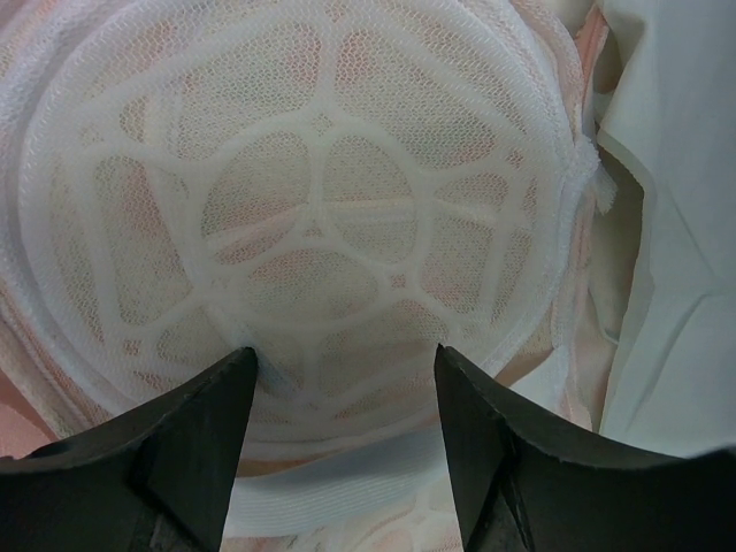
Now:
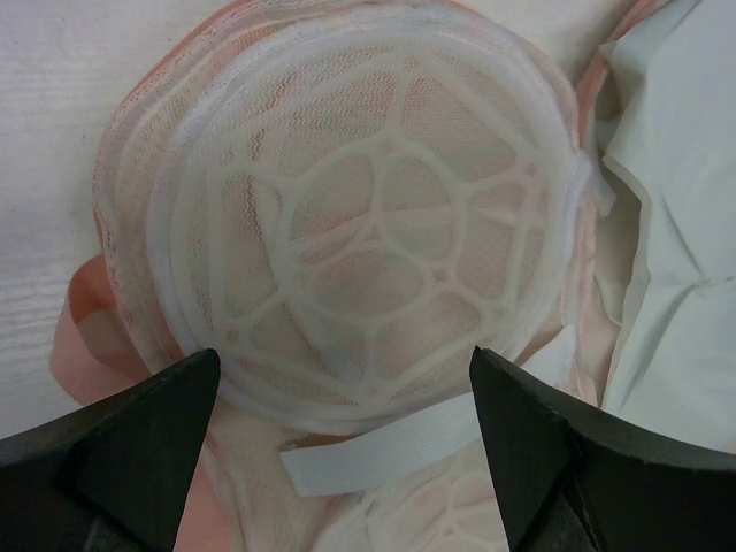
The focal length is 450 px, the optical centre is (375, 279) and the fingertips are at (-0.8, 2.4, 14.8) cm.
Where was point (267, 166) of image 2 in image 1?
[157, 144]
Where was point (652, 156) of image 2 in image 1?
[657, 134]
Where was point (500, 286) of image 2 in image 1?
[475, 297]
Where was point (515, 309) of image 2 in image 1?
[493, 324]
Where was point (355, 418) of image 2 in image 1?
[289, 438]
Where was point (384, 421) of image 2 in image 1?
[328, 446]
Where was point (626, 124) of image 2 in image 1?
[623, 91]
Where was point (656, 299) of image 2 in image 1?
[661, 311]
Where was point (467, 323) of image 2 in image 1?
[431, 338]
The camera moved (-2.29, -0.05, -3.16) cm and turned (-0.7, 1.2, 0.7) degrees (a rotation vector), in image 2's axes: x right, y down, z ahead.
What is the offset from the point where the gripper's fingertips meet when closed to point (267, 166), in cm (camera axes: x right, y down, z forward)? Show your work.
In image 1: (157, 144)
Lens distortion: small
Corrected for the turn = (157, 144) rotated by (0.7, -1.2, -0.7) degrees = (143, 139)
Disparity in x = 143 − 267 = -124 px
Pixels from centre = 143 − 375 = -232 px
Depth = (focal length × move right − pixels from centre × move ahead) ÷ disparity = (450 × (-2.29) − (-232) × (-3.16)) ÷ (-124) = (-1030.5 − 733.12) ÷ (-124) = -1763.62 ÷ (-124) = 14.2 cm
Right of the camera = (x − centre x) × depth ÷ focal length = (267 − 375) × 14.2 ÷ 450 = -3.4 cm
Down from the camera = (y − centre y) × depth ÷ focal length = (166 − 279) × 14.2 ÷ 450 = -3.6 cm
Offset = (right, down, depth) − fingertips = (-3.4, -3.6, 14.2) − (-0.8, 2.4, 14.8) = (-2.6, -6.0, -0.6) cm
Would closing now pinch that exact spot? no
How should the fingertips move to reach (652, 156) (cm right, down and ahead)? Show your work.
In image 1: (657, 134)
Lens distortion: small
Corrected for the turn = (657, 134) rotated by (0.7, -1.2, -0.7) degrees = (643, 126)
Disparity in y = 126 − 156 = -30 px
Pixels from centre = 126 − 279 = -153 px
Depth = (focal length × move down − pixels from centre × move ahead) ÷ disparity = (450 × (-0.05) − (-153) × (-3.16)) ÷ (-30) = (-22.5 − 483.48) ÷ (-30) = -505.98 ÷ (-30) = 16.9 cm
Right of the camera ≈ 10.6 cm
Down from the camera ≈ -4.7 cm
Offset = (right, down, depth) − fingertips = (10.6, -4.7, 16.9) − (-0.8, 2.4, 14.8) = (11.4, -7.1, 2.1) cm
Would closing now pinch that exact spot? no
